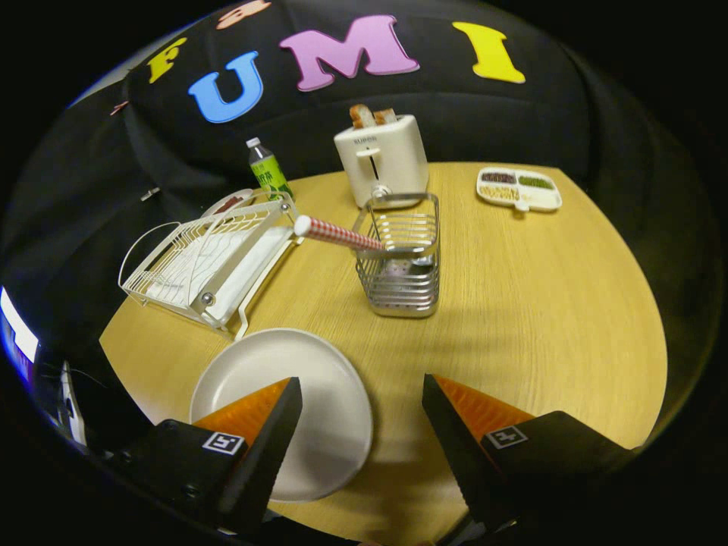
how far between the point at (275, 249) and the plate at (326, 415)
Use cm. Return JSON.
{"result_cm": 28.6}

How far is it from the point at (294, 315) over to the rack at (205, 262)? Use cm. Return JSON.
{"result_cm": 31.5}

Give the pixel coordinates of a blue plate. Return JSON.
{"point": null}

